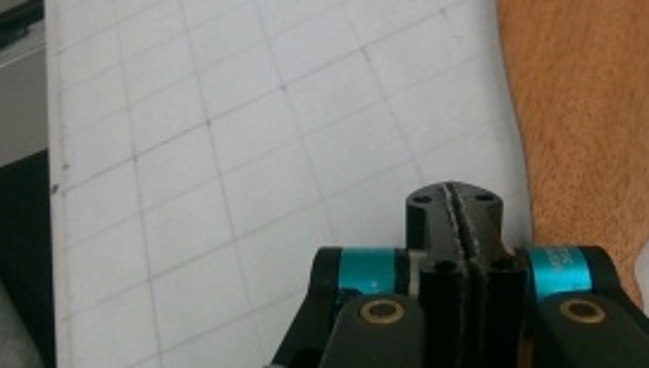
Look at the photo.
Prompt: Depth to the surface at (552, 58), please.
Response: About 11.2 centimetres.

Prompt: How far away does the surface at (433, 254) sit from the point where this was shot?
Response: About 7.3 centimetres.

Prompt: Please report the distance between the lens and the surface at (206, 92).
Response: About 15.8 centimetres.

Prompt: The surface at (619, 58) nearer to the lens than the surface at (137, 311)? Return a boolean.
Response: True

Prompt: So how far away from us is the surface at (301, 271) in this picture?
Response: About 12.0 centimetres.

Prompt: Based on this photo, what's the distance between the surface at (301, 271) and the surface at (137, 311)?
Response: About 4.3 centimetres.

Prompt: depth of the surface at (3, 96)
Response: About 135.7 centimetres.

